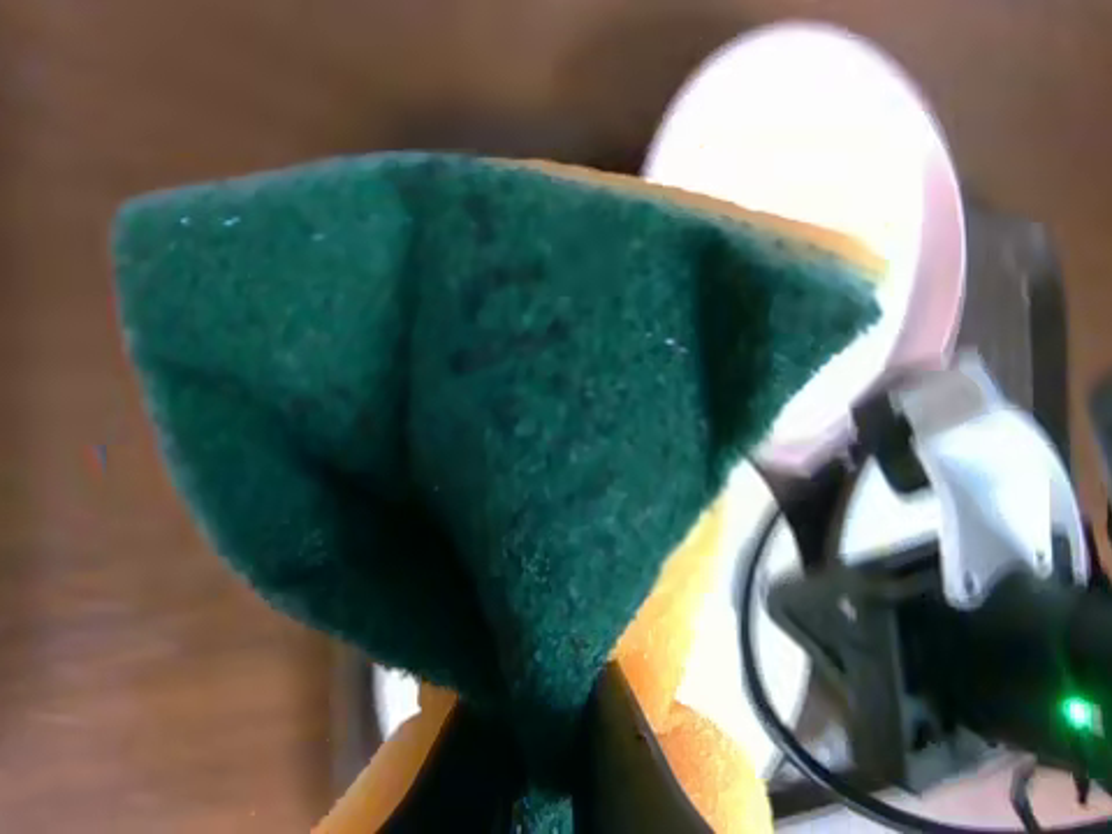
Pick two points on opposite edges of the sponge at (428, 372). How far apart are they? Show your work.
Actual size ~ 5.4 cm
Edges: (274, 606), (562, 169)
Apparent size = sqrt((562 - 274)**2 + (606 - 169)**2) = 523 px
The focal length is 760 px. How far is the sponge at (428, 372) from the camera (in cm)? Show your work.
Distance from the camera = focal length * actual size / apparent size = 760 * 5.4 / 523 = 7.8 cm
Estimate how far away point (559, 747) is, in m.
0.07
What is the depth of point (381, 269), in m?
0.08
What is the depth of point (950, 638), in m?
0.24
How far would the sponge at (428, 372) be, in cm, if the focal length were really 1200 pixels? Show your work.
Distance from the camera = focal length * actual size / apparent size = 1200 * 5.4 / 523 = 12.4 cm
